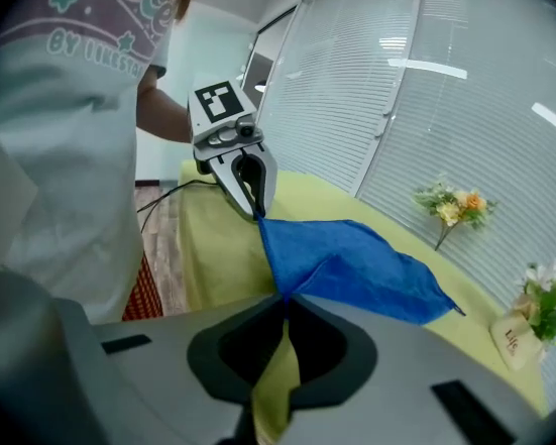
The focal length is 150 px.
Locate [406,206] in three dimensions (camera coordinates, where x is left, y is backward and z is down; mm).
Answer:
(-462, -448, -56)

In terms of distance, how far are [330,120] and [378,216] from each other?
0.544 m

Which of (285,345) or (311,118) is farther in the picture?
(311,118)

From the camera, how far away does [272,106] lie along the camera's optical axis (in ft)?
3.385

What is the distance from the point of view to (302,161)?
850 mm

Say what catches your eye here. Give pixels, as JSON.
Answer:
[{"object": "towel", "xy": [363, 263]}]

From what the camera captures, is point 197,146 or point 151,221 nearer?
point 197,146

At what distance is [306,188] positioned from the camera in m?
0.497

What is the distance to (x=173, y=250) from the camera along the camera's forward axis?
1100 mm

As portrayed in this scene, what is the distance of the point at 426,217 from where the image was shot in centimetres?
39.1

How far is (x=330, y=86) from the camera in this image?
24.38 inches

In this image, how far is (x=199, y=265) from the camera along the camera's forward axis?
0.467 ft

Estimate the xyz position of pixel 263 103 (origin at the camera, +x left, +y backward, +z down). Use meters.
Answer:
(0.134, -1.127, -1.038)

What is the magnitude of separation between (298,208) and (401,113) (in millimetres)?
566

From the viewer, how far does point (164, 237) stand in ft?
3.860

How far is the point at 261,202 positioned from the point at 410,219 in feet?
1.798

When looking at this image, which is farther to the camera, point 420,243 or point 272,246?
point 420,243

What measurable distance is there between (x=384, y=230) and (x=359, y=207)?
14.6cm
